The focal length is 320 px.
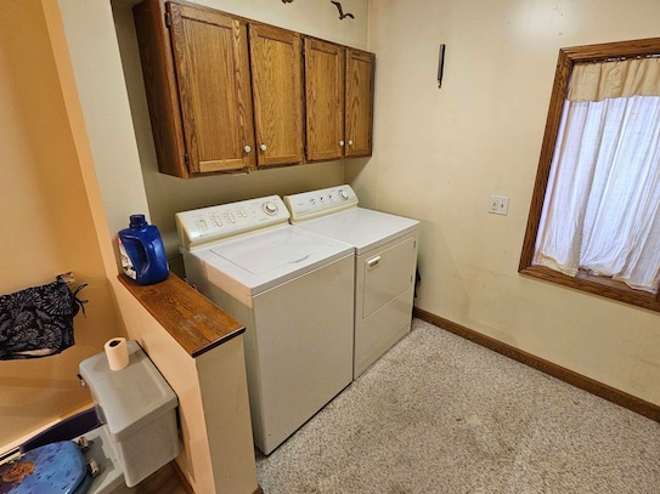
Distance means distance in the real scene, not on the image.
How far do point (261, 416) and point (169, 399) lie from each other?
46cm

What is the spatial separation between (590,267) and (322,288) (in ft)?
5.01

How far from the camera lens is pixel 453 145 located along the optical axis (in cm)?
202

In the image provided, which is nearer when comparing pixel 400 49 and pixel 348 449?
pixel 348 449

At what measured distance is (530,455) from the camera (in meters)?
1.55

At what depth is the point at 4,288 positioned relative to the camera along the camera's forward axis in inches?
57.2

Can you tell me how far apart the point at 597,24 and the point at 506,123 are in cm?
57

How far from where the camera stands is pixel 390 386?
1.99 meters

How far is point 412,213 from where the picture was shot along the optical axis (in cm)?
239

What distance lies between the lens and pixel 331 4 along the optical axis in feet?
6.33

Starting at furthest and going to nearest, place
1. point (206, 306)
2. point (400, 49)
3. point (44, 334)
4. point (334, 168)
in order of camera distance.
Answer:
1. point (334, 168)
2. point (400, 49)
3. point (44, 334)
4. point (206, 306)

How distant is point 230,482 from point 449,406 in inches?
47.1

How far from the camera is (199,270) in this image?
1636 millimetres

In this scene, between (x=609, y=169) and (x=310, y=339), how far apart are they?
174 centimetres

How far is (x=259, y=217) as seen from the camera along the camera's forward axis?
1.93 meters

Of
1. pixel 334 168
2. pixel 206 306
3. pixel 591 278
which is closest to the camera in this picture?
pixel 206 306

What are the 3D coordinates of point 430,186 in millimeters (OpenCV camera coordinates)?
(728, -439, 2218)

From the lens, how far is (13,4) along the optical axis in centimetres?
124

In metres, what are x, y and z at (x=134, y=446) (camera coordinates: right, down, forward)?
(-0.67, 0.69, 1.20)

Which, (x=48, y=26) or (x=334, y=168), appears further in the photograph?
(x=334, y=168)

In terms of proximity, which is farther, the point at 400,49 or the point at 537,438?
the point at 400,49

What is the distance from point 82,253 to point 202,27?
3.89 ft

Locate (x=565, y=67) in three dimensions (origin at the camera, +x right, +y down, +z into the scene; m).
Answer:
(1.21, -0.92, 1.50)
